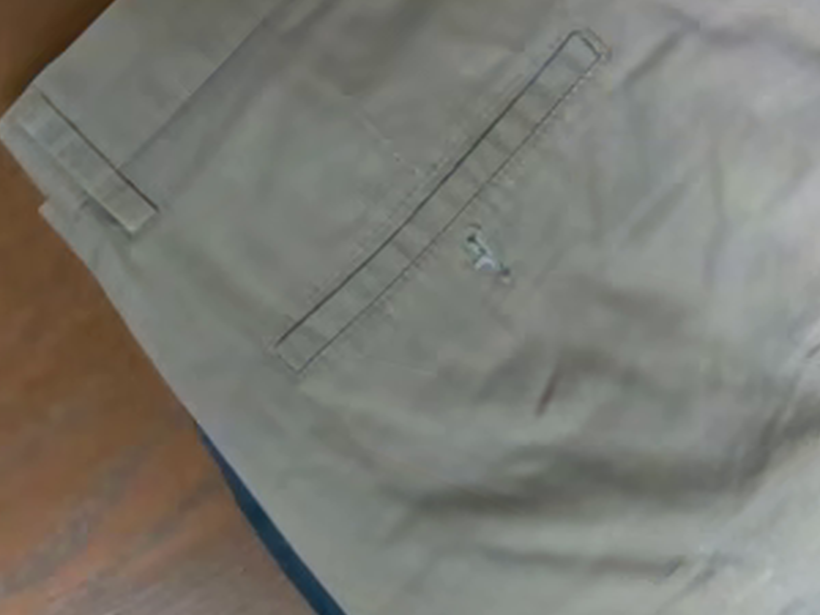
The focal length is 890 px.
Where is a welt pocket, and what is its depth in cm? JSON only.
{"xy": [498, 148], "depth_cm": 27.3}
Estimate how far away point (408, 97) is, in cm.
26.9
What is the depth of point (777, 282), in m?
0.28
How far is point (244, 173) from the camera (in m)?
0.27
